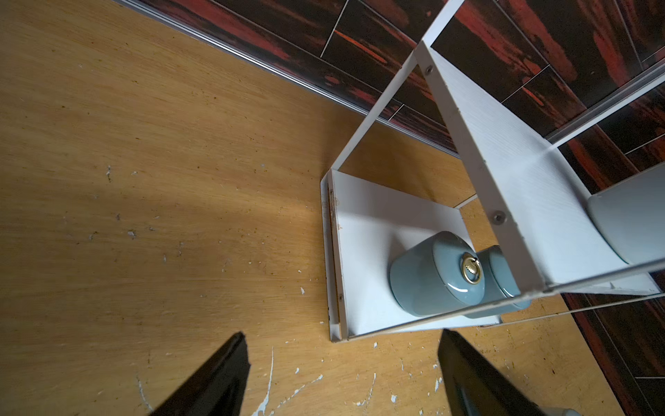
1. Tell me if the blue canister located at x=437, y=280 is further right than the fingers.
Yes
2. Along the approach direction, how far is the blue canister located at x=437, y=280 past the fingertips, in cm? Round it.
11cm
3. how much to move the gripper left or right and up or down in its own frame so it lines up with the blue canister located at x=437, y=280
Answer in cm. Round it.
Right: 9cm, down: 7cm
